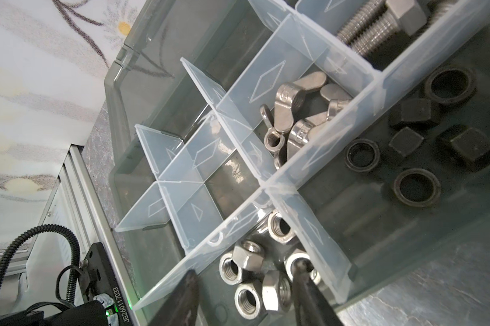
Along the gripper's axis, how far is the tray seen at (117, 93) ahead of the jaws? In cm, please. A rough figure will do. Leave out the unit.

29

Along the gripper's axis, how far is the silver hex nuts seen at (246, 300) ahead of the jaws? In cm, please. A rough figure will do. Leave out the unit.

4

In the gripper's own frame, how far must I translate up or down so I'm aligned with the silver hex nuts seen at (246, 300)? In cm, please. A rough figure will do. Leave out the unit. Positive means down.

8

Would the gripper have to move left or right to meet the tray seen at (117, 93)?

left

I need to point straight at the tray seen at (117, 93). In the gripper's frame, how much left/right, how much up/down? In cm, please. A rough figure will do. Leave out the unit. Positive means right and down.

[-21, -3]

